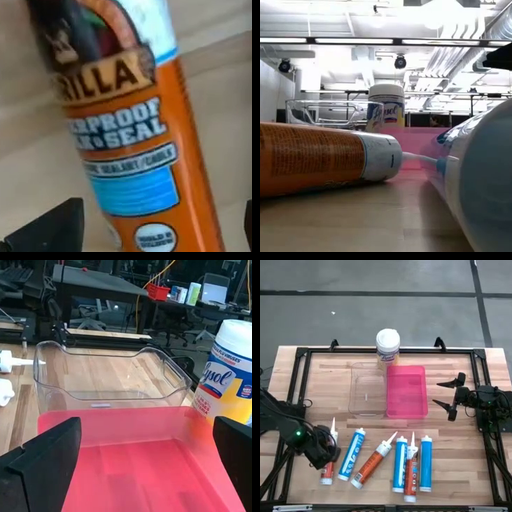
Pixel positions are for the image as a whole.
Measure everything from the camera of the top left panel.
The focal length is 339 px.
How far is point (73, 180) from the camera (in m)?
0.170
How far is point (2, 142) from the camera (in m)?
0.155
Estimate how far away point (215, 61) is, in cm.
16.2
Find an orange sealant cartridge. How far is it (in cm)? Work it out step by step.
Position in the image: (138, 176)
Opposite edges: (84, 166), (197, 138)
Size in pixels = √((197 - 84)² + (166 - 138)²) = 116 px
Physical size ≈ 4.6 cm
Depth = focal length × physical size / size in pixels = 339 × 4.6 / 116 = 13.4 cm
